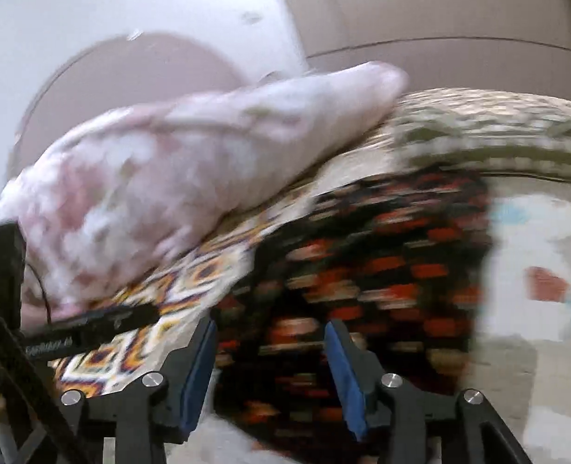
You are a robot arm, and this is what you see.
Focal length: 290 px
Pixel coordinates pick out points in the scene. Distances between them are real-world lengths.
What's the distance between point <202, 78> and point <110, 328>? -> 1.561 meters
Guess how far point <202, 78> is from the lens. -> 1.368 meters
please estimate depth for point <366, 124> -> 0.737 meters
